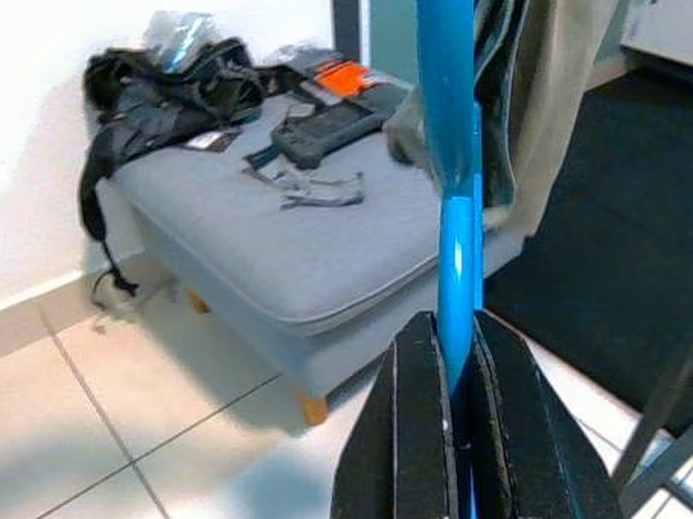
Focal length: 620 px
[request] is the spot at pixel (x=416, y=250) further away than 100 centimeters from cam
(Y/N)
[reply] N
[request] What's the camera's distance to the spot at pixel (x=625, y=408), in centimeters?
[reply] 91.8
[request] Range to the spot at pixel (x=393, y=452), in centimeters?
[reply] 7.2
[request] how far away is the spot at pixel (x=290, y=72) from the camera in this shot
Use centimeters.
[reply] 108.4
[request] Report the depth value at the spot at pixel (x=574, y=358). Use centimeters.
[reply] 100.5
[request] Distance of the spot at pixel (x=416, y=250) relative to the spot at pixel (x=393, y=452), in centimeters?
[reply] 69.7
